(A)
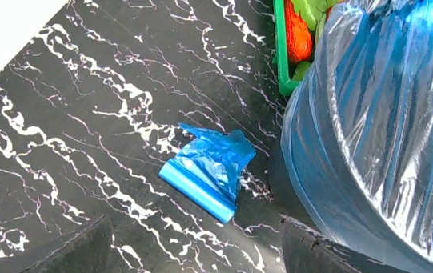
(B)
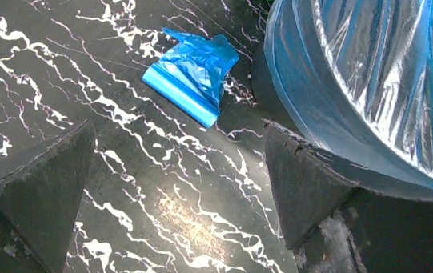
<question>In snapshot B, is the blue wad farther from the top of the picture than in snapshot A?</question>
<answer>no</answer>
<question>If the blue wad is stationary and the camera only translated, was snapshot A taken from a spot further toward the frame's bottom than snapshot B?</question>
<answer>no</answer>
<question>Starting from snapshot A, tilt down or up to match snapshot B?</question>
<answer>down</answer>
